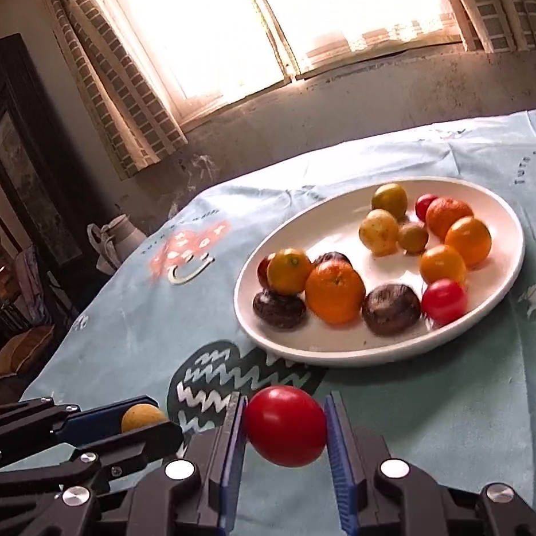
Operator: Which way, closer to the camera or farther from it, must the dark wrinkled fruit near (393,305) be carried to arrive at the red tomato near (285,425)?
Robot: closer
Operator: Quick check: is the large orange near (336,290) less than 26 millimeters wide? Write 1 for yes and 0 for no.
Robot: 0
Operator: Is the dark wrinkled fruit near (393,305) more than 60 millimeters wide from edge to edge? Write 1 for yes and 0 for no.
Robot: 0
Operator: I need the dark wrinkled fruit near (393,305) at the red tomato near (285,425). Do I move it left or right in the picture?
Robot: left
